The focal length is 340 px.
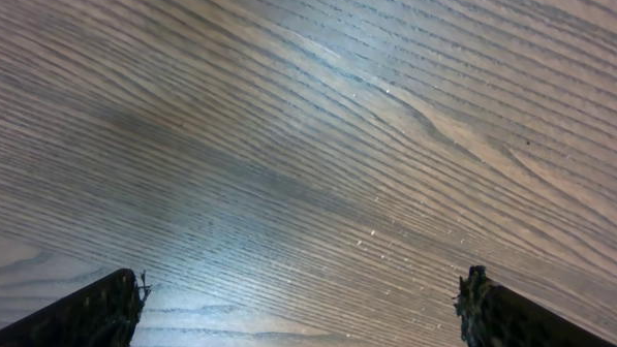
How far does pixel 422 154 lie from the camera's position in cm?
20.4

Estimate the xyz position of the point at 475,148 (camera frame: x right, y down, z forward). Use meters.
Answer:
(0.104, -0.016, 0.209)

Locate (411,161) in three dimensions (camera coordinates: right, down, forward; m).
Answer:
(0.063, -0.007, 0.205)

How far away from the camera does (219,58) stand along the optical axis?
170 mm

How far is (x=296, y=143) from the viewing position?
0.621ft

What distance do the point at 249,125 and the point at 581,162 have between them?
0.221m

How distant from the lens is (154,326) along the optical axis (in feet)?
0.689

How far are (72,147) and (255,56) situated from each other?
0.106 metres

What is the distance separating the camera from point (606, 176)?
232mm

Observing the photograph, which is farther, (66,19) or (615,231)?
(615,231)

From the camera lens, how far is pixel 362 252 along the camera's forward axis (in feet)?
0.716

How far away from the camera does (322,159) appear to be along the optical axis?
195 millimetres

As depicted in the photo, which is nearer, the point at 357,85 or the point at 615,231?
the point at 357,85

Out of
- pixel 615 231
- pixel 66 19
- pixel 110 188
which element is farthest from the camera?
pixel 615 231

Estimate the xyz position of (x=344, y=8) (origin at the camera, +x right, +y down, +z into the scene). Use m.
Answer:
(0.019, -0.085, 0.172)

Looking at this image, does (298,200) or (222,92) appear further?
(298,200)

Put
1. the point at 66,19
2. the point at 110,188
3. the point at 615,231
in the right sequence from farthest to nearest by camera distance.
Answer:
the point at 615,231
the point at 110,188
the point at 66,19

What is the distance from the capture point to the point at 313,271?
0.710 feet

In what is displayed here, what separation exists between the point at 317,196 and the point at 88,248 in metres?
0.134

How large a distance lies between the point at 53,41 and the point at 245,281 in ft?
0.535

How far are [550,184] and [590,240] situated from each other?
65 mm

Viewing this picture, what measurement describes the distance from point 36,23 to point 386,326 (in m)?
0.270

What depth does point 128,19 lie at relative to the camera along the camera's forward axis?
0.518 ft
